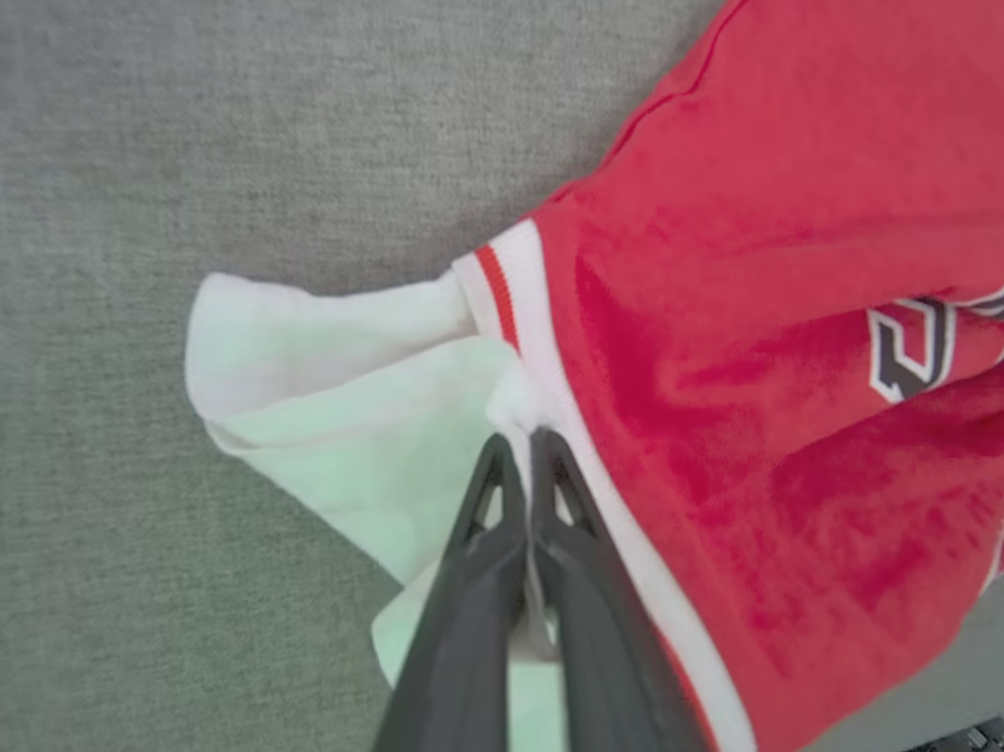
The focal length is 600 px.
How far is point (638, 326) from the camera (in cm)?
11.7
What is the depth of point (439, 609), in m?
0.065
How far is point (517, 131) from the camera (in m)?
0.127
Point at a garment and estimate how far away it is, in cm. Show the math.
Position in the image: (898, 317)
Opposite edges: (691, 50), (880, 690)
Apparent span = sqrt((880 - 691)**2 + (690 - 50)**2) = 667 px
Actual span ~ 15.0 cm
Distance from the camera = focal length * actual span / apparent span = 600 * 15.0 / 667 = 13.5 cm
